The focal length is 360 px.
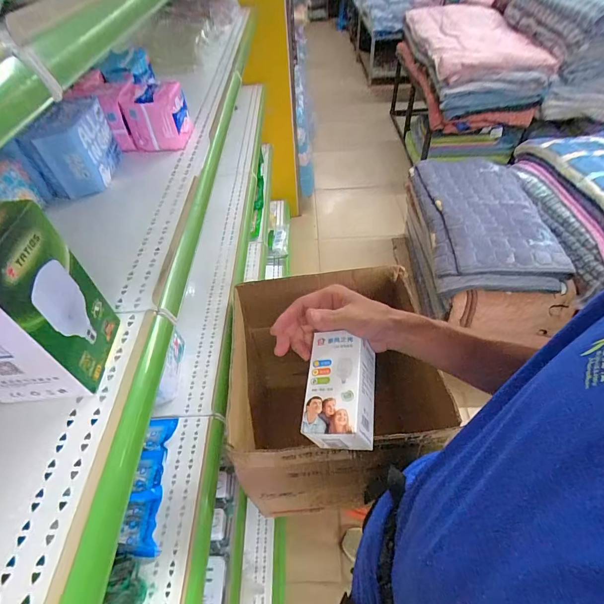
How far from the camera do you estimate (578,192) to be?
1453mm

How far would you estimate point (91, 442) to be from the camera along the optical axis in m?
0.35

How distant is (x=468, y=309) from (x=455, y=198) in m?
0.53

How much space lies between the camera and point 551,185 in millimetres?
1594

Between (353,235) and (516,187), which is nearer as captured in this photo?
(516,187)

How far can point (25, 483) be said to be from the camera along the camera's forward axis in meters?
0.33

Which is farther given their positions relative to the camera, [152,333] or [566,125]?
[566,125]

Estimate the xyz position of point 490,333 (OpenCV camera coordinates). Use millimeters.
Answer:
(760, 127, 1442)

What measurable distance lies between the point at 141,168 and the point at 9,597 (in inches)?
25.85

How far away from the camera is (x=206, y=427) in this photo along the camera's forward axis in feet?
2.23

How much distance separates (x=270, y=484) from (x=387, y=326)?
498 millimetres

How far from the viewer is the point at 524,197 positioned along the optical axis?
5.261 feet

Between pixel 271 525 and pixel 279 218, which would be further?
pixel 279 218

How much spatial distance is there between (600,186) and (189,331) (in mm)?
1598

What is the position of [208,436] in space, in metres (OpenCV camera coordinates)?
(-0.176, 0.253, 0.671)

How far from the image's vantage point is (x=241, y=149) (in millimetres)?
1856

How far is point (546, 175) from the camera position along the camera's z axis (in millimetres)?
1643

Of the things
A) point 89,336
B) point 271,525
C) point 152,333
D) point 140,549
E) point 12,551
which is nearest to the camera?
point 12,551

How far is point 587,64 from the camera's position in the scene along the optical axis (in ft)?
6.31

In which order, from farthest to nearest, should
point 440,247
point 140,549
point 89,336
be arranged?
point 440,247 > point 140,549 > point 89,336

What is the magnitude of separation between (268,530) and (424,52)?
2642 mm

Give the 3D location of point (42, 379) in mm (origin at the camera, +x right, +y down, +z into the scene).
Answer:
(-253, 75, 349)

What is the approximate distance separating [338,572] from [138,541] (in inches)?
37.97
